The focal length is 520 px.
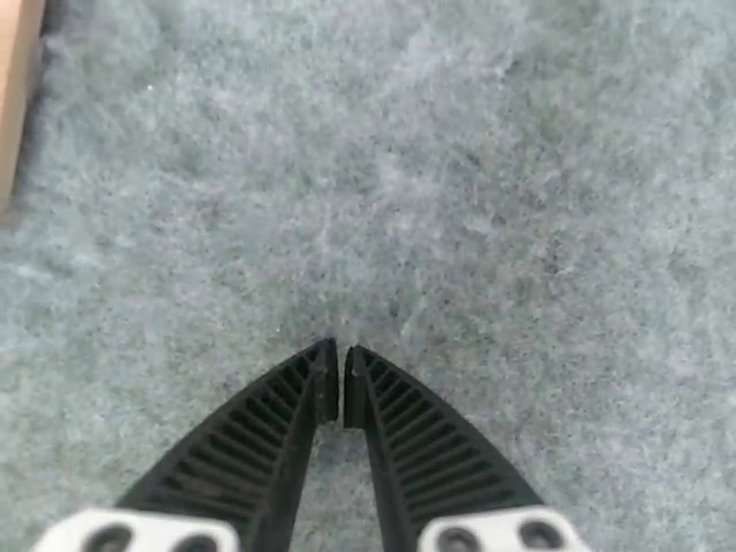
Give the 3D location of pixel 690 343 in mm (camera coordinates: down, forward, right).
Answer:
(20, 141, 89)

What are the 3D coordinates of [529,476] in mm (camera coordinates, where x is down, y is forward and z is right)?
(54, 136, 44)

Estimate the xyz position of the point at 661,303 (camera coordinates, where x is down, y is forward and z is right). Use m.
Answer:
(0.009, 0.140, 0.080)

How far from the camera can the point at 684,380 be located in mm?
141

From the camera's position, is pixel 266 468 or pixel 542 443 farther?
pixel 542 443

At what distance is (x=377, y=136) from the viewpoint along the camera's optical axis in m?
0.128

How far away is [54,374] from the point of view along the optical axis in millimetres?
119

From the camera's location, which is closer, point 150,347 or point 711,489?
point 150,347

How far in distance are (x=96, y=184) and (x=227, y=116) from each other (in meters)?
0.033

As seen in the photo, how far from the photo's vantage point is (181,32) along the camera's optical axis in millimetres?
121

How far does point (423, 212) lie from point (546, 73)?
0.157 ft

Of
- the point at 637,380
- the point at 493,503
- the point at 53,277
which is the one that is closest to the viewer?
the point at 493,503

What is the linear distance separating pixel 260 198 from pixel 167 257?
2.6 cm

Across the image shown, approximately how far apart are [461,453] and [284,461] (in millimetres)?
31

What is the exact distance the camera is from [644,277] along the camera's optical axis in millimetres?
139

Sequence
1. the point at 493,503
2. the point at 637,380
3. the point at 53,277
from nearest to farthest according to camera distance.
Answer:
the point at 493,503
the point at 53,277
the point at 637,380

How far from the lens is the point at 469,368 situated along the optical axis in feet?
0.436

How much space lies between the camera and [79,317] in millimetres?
120

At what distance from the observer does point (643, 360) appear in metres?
0.140

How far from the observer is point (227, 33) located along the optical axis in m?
0.123

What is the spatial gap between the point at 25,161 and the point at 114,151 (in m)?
0.019
